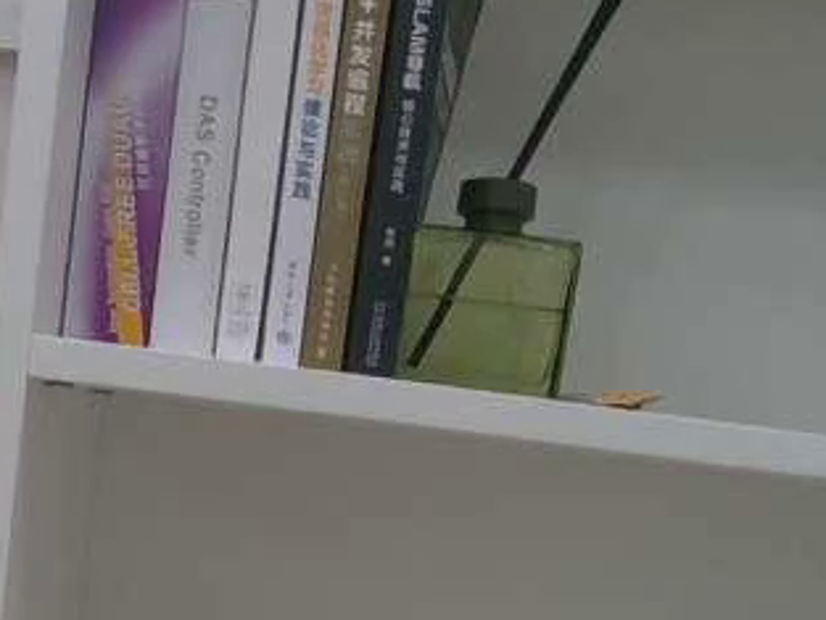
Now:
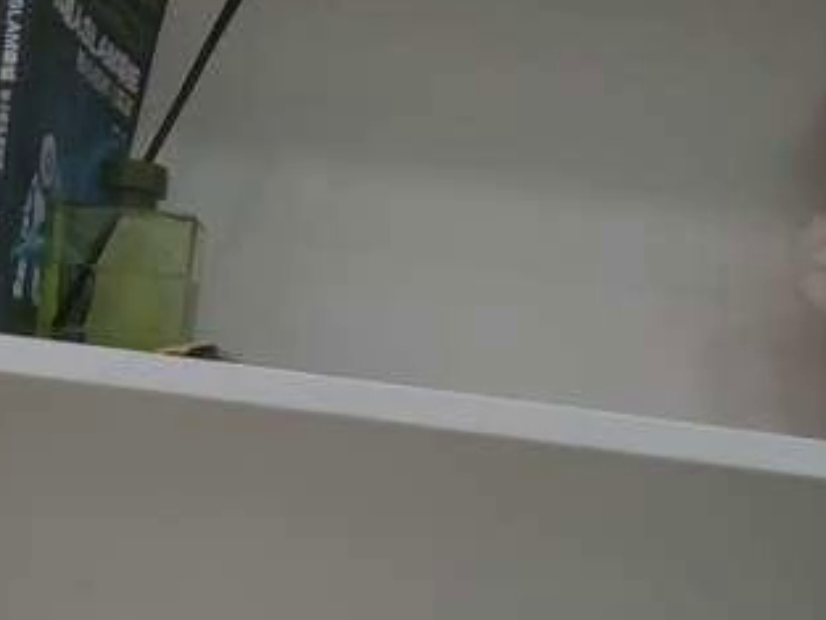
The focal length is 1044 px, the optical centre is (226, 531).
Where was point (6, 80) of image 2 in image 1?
[410, 89]
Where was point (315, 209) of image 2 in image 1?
[635, 231]
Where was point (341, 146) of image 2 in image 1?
[666, 161]
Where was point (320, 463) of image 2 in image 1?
[633, 508]
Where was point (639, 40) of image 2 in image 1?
out of view
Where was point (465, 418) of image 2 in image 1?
out of view
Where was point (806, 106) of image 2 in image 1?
out of view
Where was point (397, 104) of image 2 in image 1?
[729, 115]
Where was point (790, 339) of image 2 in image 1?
out of view
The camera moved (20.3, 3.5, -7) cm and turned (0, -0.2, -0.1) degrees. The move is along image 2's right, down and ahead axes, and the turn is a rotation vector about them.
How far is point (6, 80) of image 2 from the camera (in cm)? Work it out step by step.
Match in image 1: (410, 89)
Lens distortion: small
With the camera's turn undone = (410, 89) rotated by (0, 0.2, 0.1) degrees = (415, 89)
Disparity in x = 415 - 6 = 409 px
Pixels from centre = 415 - 226 = 189 px
Depth = (focal length * move right - pixels from centre * move ahead) / disparity = (1044 * 20.3 - 189 * (-7)) / 409 = (21193.2 - (-1323)) / 409 = 22516.2 / 409 = 55.1 cm
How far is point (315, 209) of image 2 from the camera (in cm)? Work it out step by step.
Match in image 1: (635, 231)
Lens distortion: small
With the camera's turn undone = (635, 231) rotated by (0, 0.2, 0.1) degrees = (640, 231)
Disparity in x = 640 - 315 = 325 px
Pixels from centre = 640 - 226 = 414 px
Depth = (focal length * move right - pixels from centre * move ahead) / disparity = (1044 * 20.3 - 414 * (-7)) / 325 = (21193.2 - (-2898)) / 325 = 24091.2 / 325 = 74.1 cm
